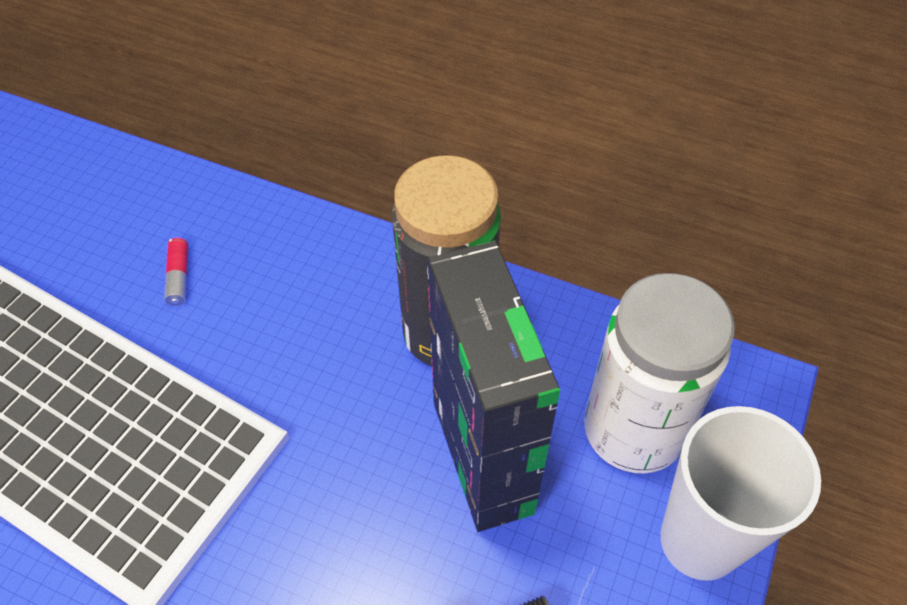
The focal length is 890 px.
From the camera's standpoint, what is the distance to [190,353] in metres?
0.603

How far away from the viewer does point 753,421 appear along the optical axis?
0.463m

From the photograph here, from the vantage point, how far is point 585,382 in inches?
23.22

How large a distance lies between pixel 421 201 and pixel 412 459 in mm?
171

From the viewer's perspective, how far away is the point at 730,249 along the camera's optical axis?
4.903ft

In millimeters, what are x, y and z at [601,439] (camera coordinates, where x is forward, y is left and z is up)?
(539, -90, -83)

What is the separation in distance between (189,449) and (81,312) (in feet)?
0.452

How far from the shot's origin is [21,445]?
54.7 cm

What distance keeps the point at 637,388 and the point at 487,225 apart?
11.8 cm

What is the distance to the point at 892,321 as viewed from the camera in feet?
4.639

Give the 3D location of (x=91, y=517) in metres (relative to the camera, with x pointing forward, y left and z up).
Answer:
(0.525, 0.213, -0.126)

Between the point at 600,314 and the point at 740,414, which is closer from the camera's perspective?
the point at 740,414

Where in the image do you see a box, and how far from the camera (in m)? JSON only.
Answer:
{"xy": [489, 383], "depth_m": 0.407}

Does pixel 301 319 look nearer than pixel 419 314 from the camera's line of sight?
No

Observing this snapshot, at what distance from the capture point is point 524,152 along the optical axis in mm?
1616

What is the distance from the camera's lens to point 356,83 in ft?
5.633

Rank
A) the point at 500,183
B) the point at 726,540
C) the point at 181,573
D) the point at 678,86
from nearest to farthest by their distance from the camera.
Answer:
the point at 726,540 → the point at 181,573 → the point at 500,183 → the point at 678,86

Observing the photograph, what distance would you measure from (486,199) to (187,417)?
0.773ft

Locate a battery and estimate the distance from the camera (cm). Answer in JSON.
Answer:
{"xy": [176, 272], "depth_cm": 62.3}
